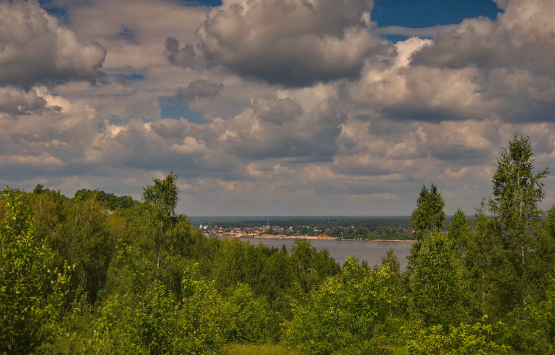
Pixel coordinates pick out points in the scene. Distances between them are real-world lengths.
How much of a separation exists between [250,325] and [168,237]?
45.8 feet

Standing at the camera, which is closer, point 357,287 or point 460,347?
point 460,347

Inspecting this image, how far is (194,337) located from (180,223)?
2071cm

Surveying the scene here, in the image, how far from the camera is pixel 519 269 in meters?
25.6

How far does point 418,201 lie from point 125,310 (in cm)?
3043

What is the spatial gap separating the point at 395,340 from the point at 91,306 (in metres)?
28.7

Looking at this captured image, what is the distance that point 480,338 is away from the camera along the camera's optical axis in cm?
1315

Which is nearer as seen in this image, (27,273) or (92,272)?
(27,273)

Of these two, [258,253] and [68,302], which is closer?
[68,302]

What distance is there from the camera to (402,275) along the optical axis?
130 ft

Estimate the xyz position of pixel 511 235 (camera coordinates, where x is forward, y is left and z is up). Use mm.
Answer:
(25711, -15323, -3845)

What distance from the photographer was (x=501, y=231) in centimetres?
2647

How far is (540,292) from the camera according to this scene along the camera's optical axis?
2402 centimetres

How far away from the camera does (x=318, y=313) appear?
58.2 ft

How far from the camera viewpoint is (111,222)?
48.4m

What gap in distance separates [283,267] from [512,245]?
38792mm

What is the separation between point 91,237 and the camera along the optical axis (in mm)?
41780

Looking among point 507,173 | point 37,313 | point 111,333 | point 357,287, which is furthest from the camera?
point 507,173

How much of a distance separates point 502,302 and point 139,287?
2466 cm

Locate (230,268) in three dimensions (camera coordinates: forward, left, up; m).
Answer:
(54.84, 6.62, -12.86)

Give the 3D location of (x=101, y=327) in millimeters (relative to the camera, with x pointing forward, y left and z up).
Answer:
(7682, 3473, -2969)

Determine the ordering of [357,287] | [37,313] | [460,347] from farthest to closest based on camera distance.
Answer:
[357,287] > [460,347] > [37,313]

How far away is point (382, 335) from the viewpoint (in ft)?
53.3
